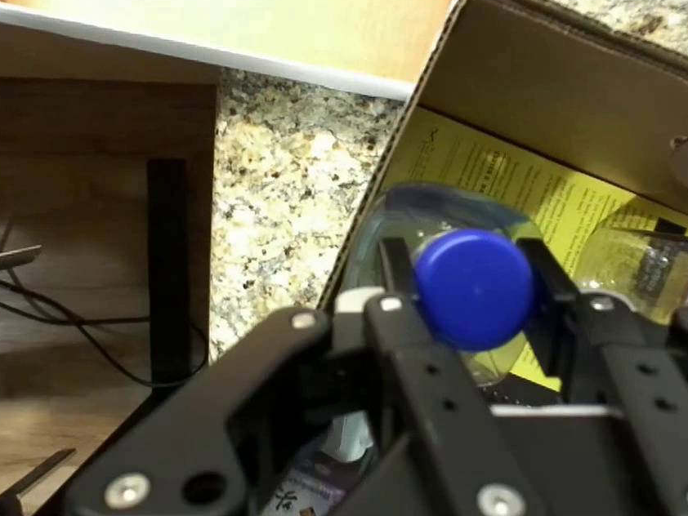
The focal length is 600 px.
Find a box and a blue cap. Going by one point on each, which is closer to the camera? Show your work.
Box: at (290, 3), depth ~ 42.9 cm
Blue cap: at (475, 278), depth ~ 14.9 cm
Comparison: 14.9 < 42.9
Closer to the camera: blue cap
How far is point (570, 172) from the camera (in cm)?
39.1
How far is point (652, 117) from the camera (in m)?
0.227
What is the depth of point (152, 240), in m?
1.226
